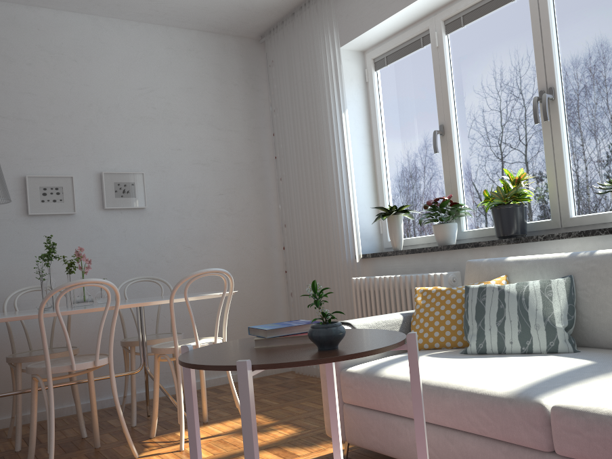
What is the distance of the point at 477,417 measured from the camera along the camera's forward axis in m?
1.91

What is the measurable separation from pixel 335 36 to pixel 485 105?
126 cm

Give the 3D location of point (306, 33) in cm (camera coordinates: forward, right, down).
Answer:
(460, 0, -149)

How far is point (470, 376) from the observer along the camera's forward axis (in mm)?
2062

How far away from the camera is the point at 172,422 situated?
3.71 m

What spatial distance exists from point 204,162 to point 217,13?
116 cm

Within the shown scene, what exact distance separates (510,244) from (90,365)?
2218 mm

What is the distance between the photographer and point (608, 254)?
237cm

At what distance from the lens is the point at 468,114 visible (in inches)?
146

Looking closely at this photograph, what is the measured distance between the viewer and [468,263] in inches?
119

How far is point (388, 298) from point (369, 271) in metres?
0.51

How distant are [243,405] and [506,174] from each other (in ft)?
8.65

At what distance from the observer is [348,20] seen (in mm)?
4293

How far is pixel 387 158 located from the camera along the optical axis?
4390 millimetres

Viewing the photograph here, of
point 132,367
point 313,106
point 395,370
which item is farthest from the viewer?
point 313,106

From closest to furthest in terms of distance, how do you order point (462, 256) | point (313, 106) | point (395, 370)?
point (395, 370), point (462, 256), point (313, 106)

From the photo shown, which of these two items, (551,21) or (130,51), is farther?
(130,51)

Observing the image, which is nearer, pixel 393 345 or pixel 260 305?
pixel 393 345

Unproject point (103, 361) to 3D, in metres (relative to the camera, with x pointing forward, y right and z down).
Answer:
(3.01, -1.01, 0.66)

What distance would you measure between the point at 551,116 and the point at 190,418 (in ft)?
8.13

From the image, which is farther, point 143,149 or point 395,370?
point 143,149

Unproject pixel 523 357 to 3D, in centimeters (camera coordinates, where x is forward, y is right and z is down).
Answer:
(223, 82, 48)

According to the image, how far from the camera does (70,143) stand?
441cm
